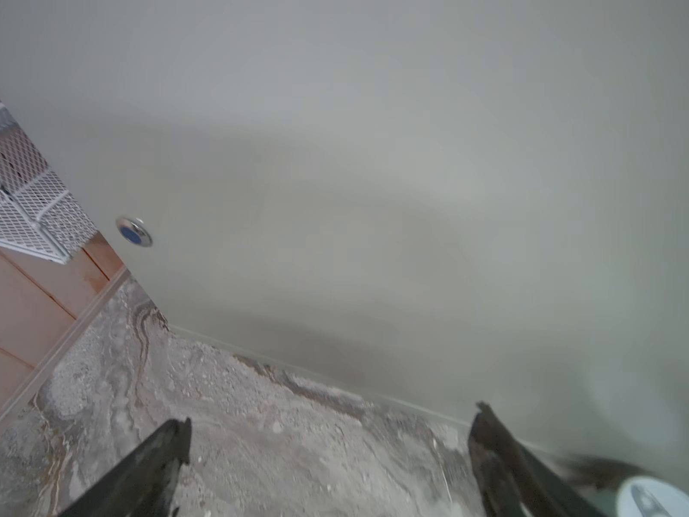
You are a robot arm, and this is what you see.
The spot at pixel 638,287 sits 5.1 in from the camera.
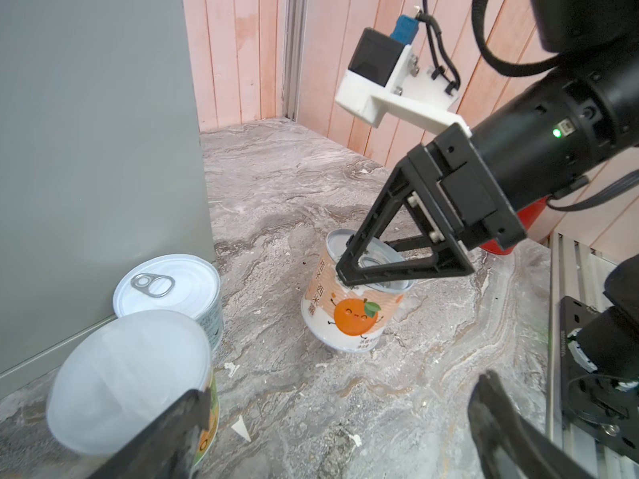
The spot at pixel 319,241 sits 15.7 in from the camera.
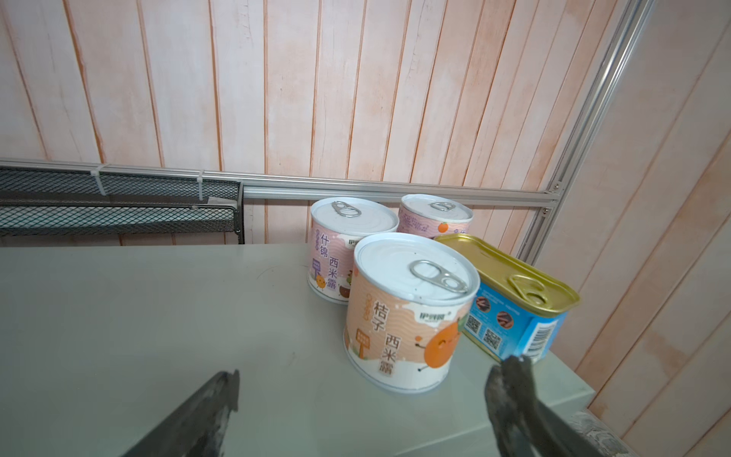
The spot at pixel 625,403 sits 22.2 in from the camera.
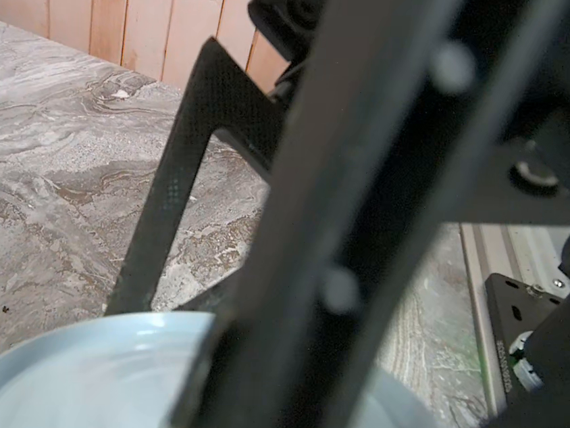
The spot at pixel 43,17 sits 24.7 in from the camera.
